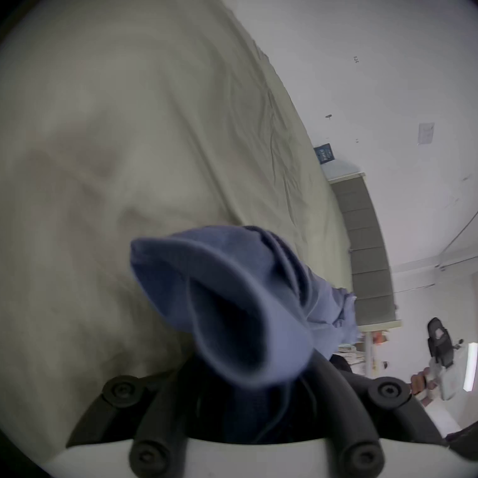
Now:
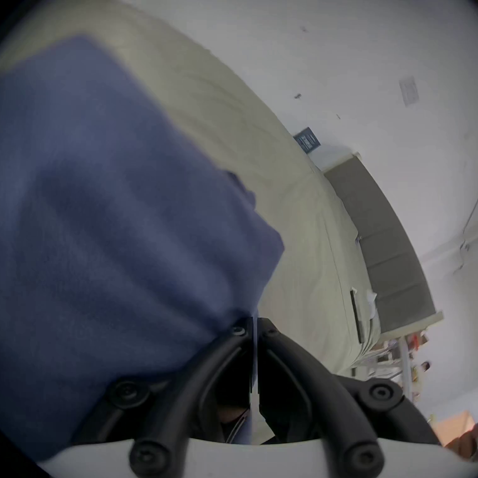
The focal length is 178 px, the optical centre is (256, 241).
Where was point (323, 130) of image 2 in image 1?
[340, 148]
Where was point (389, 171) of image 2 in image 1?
[386, 192]
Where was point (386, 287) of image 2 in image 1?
[364, 293]
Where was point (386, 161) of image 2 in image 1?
[385, 184]
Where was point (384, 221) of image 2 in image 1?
[372, 240]
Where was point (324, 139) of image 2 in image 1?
[339, 156]
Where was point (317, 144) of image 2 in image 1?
[332, 158]
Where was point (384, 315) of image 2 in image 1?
[358, 313]
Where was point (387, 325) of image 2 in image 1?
[359, 321]
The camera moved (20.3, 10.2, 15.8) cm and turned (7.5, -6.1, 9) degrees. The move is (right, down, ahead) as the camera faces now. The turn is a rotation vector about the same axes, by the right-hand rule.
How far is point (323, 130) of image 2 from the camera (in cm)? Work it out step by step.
Same point in image 1: (340, 148)
Lens distortion: too large to triangulate
Depth by eye: about 100.9 cm
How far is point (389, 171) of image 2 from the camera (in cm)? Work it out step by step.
Same point in image 1: (386, 192)
Lens distortion: too large to triangulate
Depth by eye: about 126.7 cm
